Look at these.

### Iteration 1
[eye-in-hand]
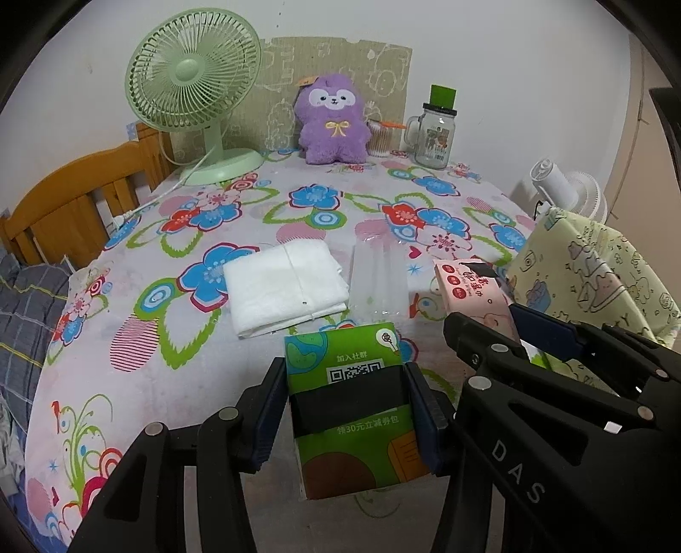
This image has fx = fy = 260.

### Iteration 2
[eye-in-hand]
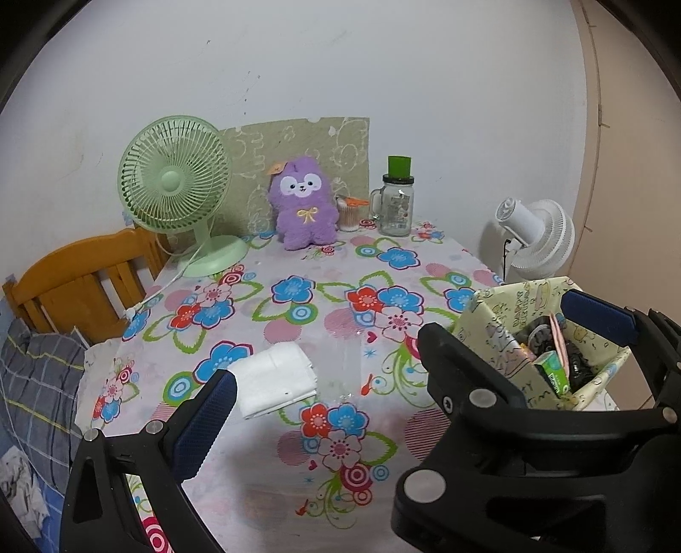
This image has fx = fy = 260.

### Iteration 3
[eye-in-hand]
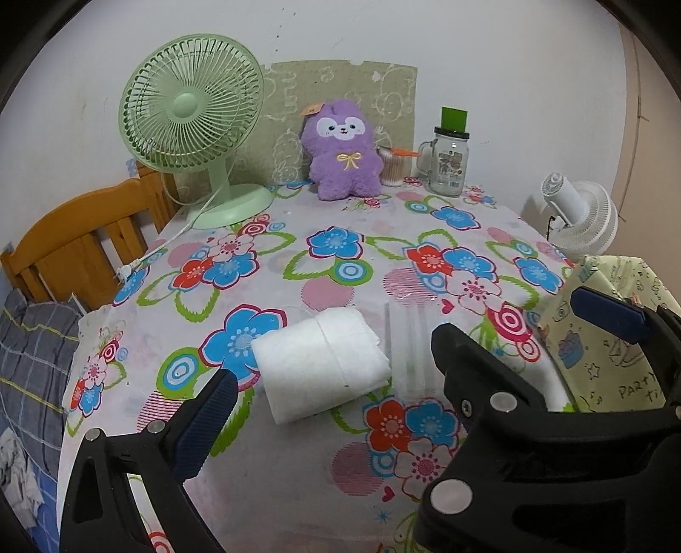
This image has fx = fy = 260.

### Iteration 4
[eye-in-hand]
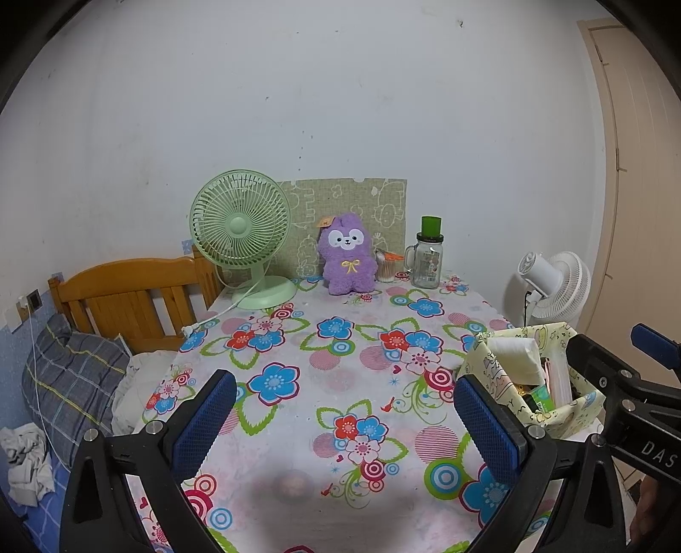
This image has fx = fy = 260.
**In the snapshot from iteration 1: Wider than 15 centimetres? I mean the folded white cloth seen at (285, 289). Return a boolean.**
false

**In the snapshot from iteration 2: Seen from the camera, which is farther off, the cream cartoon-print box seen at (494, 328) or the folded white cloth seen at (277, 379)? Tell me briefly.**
The folded white cloth, it's more distant.

